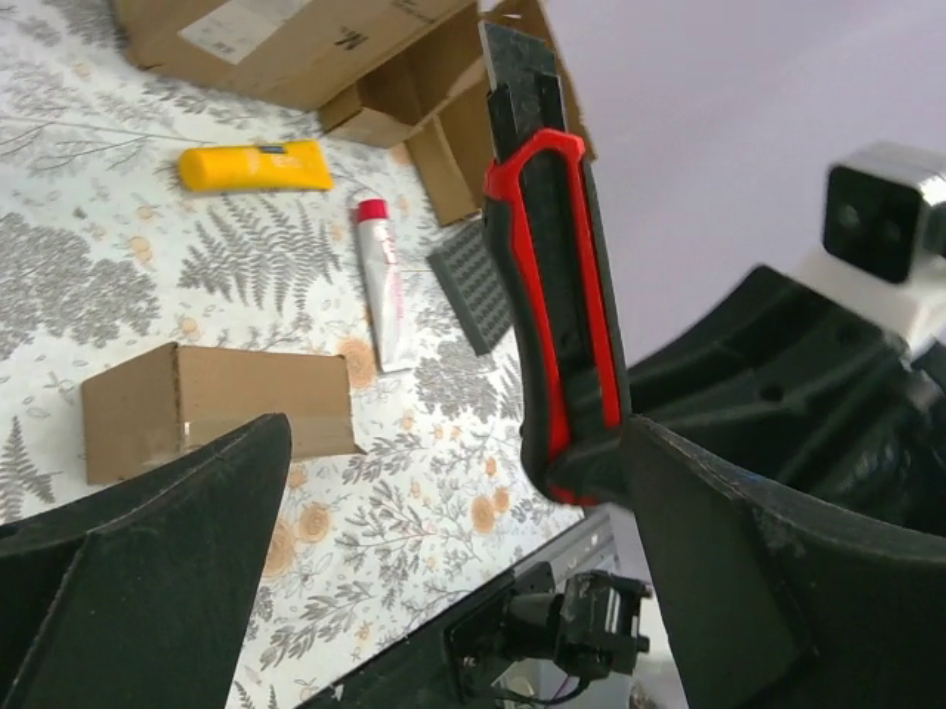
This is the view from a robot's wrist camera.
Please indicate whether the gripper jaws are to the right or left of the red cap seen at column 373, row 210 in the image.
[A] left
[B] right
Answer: B
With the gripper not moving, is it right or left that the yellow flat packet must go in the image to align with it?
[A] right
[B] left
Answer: A
